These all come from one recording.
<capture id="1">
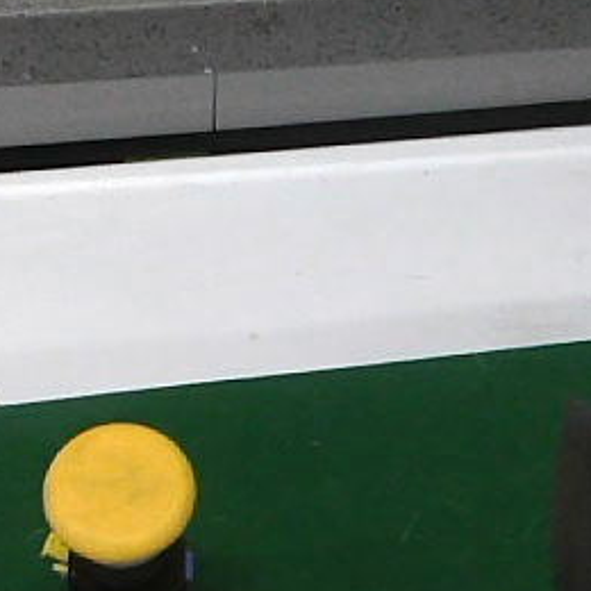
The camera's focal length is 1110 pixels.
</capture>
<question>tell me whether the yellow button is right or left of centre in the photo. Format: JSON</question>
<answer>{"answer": "left"}</answer>
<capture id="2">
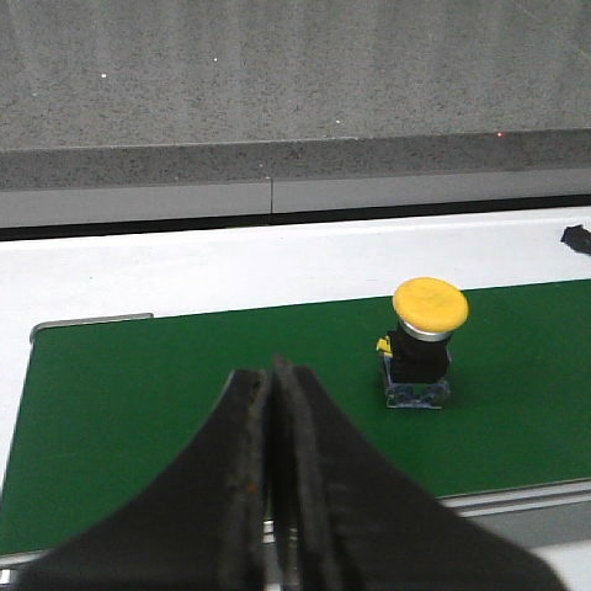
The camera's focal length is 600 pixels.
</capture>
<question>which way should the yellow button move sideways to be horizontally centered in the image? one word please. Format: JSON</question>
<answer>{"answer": "left"}</answer>
